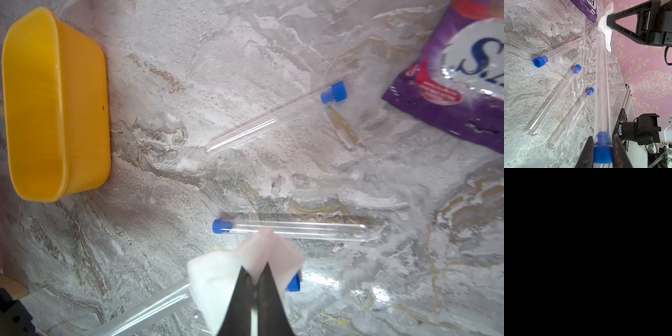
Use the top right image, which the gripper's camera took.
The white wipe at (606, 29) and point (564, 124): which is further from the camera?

Point (564, 124).

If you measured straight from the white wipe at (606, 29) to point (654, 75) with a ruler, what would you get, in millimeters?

539 mm.

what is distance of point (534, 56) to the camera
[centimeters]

20.4 cm.

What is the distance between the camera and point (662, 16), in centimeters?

15.1 cm.

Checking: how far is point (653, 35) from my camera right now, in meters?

0.162 m.

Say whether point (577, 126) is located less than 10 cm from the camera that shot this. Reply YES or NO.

NO.

